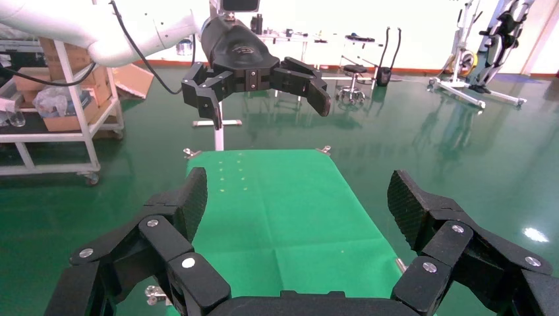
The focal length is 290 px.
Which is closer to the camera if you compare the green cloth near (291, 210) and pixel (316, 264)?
Pixel (316, 264)

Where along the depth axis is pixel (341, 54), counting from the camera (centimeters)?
Roughly 314.4 centimeters

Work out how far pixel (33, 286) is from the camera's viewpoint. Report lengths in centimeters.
Roughly 81.4 centimeters

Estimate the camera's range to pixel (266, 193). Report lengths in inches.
Roughly 37.3 inches

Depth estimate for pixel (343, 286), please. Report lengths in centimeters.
Roughly 65.7 centimeters

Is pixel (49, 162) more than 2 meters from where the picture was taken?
No

